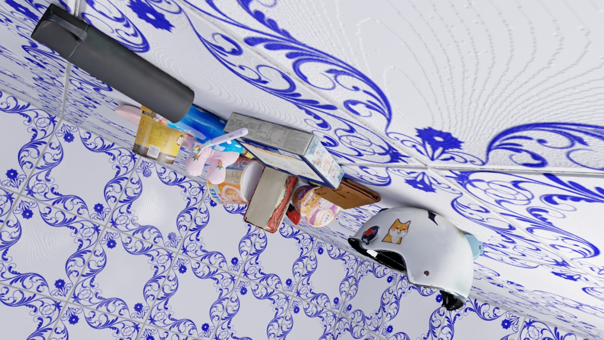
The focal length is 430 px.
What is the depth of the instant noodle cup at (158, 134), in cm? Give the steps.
Edge pixels: (138, 128), (180, 147)
True span ≈ 10.6 cm
Span in pixels = √((180 − 138)² + (147 − 128)²) = 46 px
Depth = focal length × true span ÷ span in pixels = 430 × 10.6 ÷ 46 = 99.1 cm
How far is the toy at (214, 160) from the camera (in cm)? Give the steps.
Edge pixels: (186, 138), (239, 156)
True span ≈ 12.0 cm
Span in pixels = √((239 − 186)² + (156 − 138)²) = 56 px
Depth = focal length × true span ÷ span in pixels = 430 × 12.0 ÷ 56 = 92.1 cm
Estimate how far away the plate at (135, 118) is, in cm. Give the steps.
Edge pixels: (118, 106), (190, 145)
True span ≈ 23.5 cm
Span in pixels = √((190 − 118)² + (145 − 106)²) = 82 px
Depth = focal length × true span ÷ span in pixels = 430 × 23.5 ÷ 82 = 123.2 cm
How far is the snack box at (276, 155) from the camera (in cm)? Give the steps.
Edge pixels: (224, 129), (344, 171)
True span ≈ 24.3 cm
Span in pixels = √((344 − 224)² + (171 − 129)²) = 127 px
Depth = focal length × true span ÷ span in pixels = 430 × 24.3 ÷ 127 = 82.3 cm
